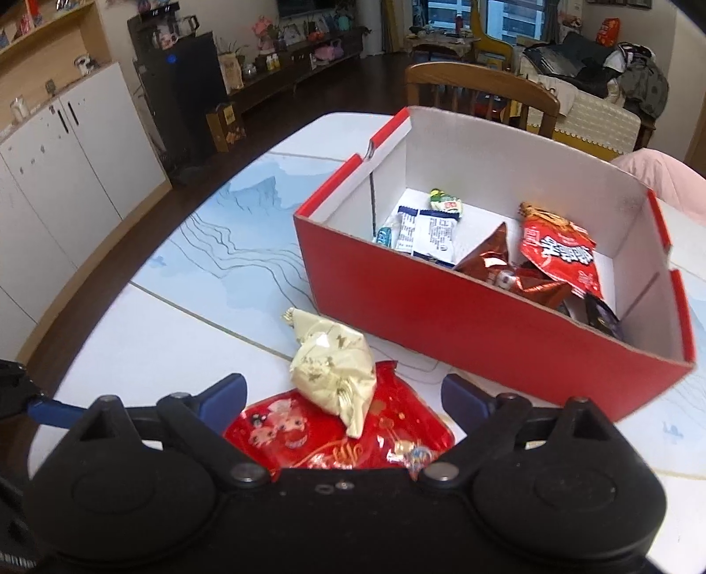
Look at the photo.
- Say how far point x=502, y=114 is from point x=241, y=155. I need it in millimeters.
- 1727mm
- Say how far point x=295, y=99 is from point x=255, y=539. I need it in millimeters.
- 3298mm
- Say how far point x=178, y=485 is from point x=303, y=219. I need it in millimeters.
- 176mm
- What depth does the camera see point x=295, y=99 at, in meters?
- 2.669m
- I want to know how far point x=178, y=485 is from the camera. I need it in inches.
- 1.9in
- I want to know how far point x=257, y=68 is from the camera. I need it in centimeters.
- 236.7cm
